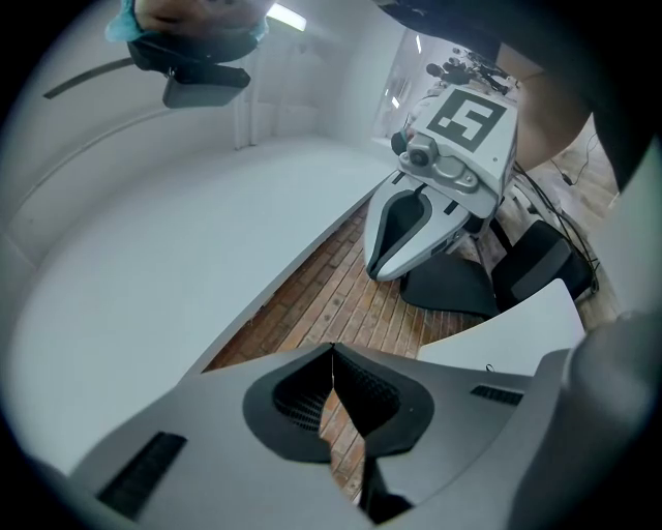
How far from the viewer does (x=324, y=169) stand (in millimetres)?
1110

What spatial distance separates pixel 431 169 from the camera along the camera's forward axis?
0.115m

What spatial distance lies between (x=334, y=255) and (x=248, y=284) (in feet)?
1.455

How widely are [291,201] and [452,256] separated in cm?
94.7

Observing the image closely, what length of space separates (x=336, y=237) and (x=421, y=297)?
0.522 m

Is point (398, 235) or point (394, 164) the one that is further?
point (394, 164)

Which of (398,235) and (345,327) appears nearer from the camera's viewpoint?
(398,235)

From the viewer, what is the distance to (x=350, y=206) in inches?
33.68

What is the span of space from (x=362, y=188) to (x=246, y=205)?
2.622 ft

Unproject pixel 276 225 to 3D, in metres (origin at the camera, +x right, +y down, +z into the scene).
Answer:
(-0.218, -0.174, 0.620)

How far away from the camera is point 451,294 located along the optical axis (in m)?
0.560

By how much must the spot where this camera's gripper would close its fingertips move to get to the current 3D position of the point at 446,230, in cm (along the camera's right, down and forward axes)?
(9.3, -8.5, 0.4)

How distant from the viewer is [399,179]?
0.149 metres

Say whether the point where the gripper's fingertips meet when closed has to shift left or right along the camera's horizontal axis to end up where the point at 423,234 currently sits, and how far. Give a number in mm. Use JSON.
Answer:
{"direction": "right", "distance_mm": 77}

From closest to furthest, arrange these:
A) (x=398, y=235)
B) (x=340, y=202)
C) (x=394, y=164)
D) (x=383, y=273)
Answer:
(x=383, y=273), (x=398, y=235), (x=340, y=202), (x=394, y=164)

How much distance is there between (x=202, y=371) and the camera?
0.331m

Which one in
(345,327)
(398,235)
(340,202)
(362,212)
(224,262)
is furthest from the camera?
(362,212)

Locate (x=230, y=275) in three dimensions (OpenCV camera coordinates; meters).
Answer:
(-0.308, 0.028, 0.440)

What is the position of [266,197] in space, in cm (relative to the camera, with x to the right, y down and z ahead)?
(-31.6, -35.3, 71.9)

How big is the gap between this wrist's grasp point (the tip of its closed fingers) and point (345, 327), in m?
0.503

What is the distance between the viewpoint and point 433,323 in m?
0.697

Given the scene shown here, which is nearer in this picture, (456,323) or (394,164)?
(456,323)

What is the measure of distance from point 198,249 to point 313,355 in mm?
598

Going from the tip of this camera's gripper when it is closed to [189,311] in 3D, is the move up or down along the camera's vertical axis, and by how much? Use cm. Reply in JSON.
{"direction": "down", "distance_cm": 7.0}

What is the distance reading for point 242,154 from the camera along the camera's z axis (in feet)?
3.304

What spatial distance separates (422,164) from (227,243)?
59.8 cm

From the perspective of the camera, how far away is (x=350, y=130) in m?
1.857
